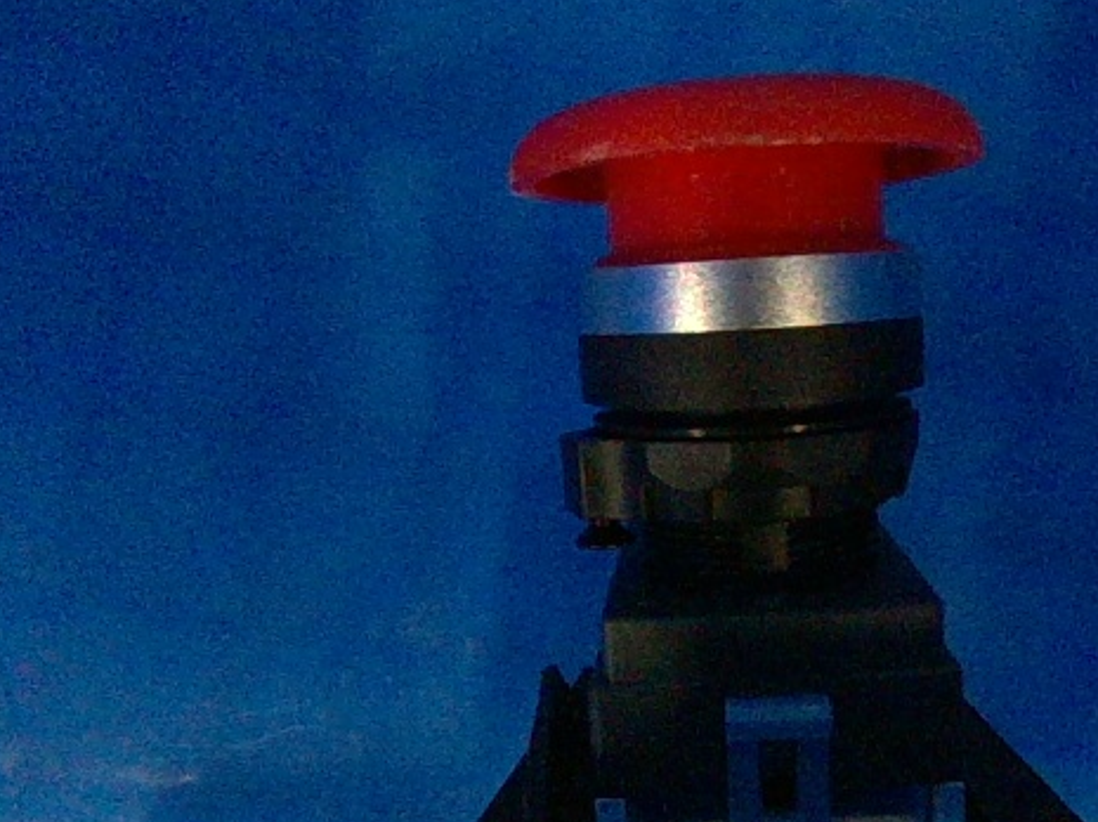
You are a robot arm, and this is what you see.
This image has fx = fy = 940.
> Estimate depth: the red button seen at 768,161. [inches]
2.9
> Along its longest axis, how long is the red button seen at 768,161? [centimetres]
3.9
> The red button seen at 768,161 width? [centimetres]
1.3
